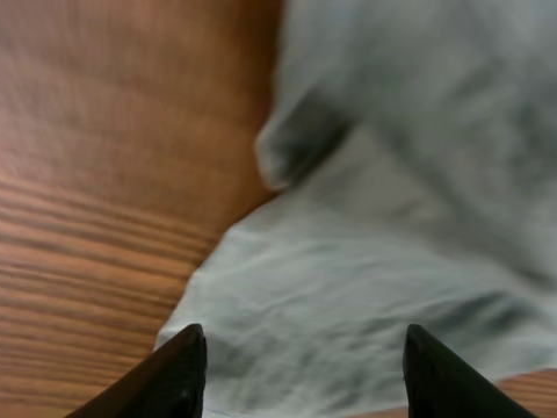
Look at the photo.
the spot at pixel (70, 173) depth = 10.1 cm
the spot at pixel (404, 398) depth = 20.1 cm
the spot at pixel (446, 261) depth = 14.4 cm
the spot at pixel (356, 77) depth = 9.6 cm
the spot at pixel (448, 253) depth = 14.1 cm
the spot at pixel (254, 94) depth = 9.5 cm
